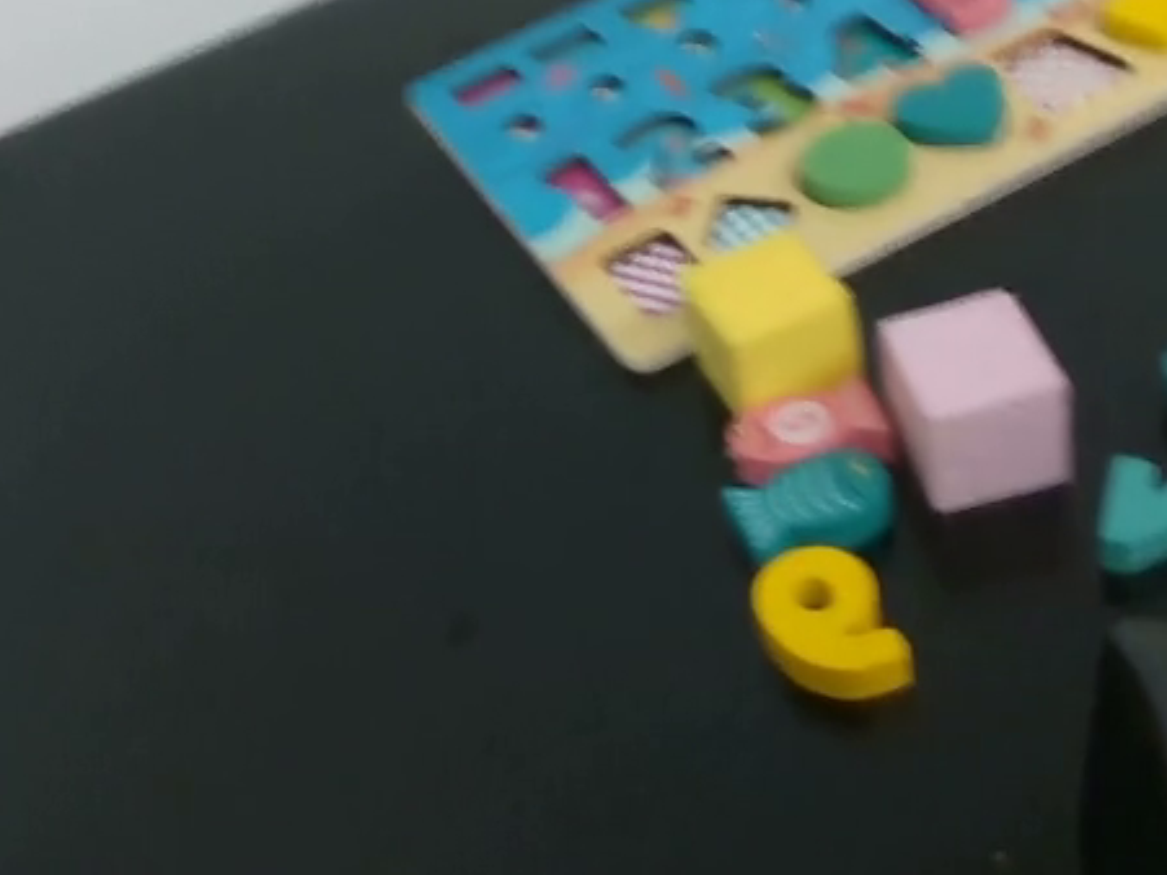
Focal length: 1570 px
<question>What's the minimum gripper opening that fits around the pink cube located at (976, 397)?</question>
<answer>4.3 cm.</answer>
<question>Calculate the distance from the pink cube located at (976, 397) to the yellow cube located at (769, 322).</question>
<answer>6.1 cm.</answer>
